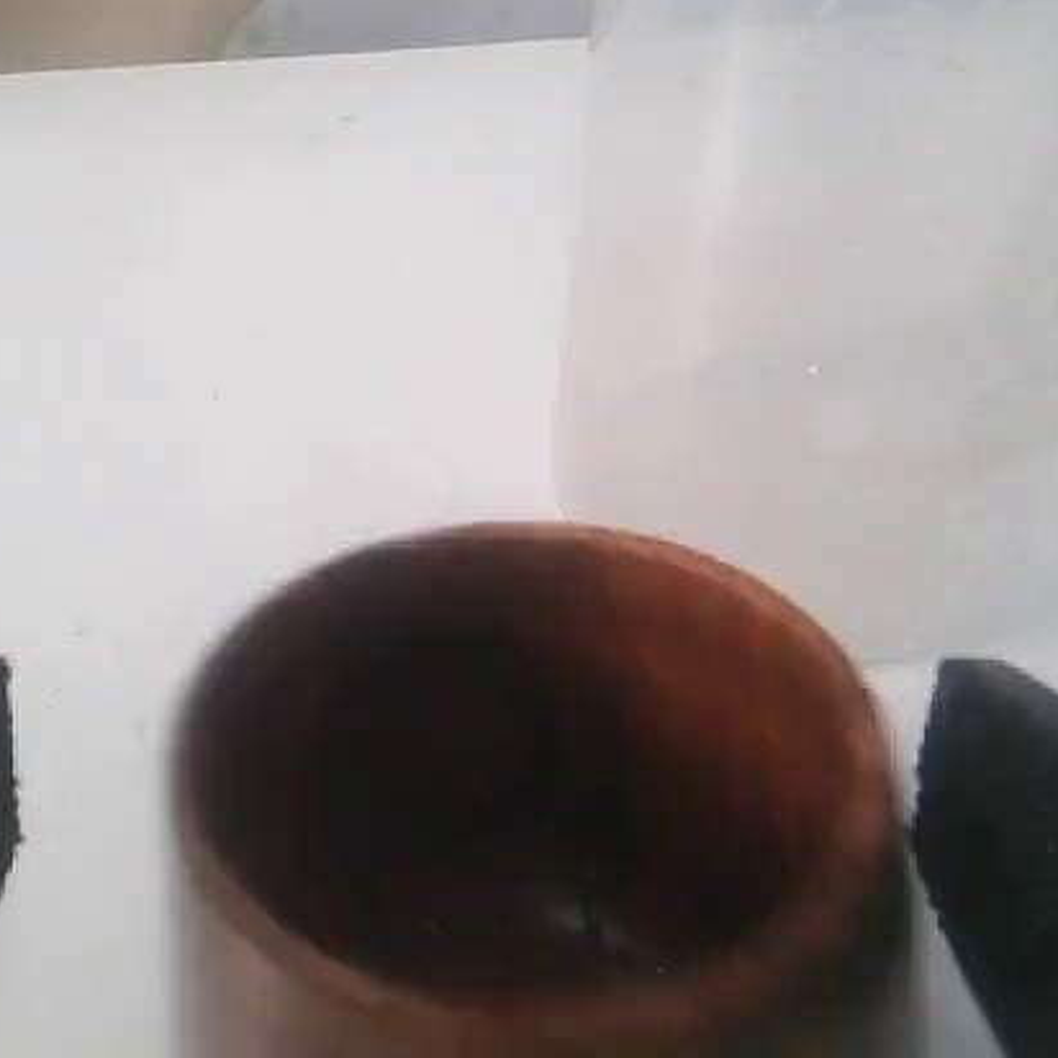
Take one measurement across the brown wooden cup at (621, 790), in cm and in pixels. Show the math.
Physical span ≈ 7.1 cm
Edges: (173, 790), (897, 790)
Span in pixels = 897 - 173 = 724 px
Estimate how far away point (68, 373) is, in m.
0.304
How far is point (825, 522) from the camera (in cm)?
22.5
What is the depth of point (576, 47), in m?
0.495
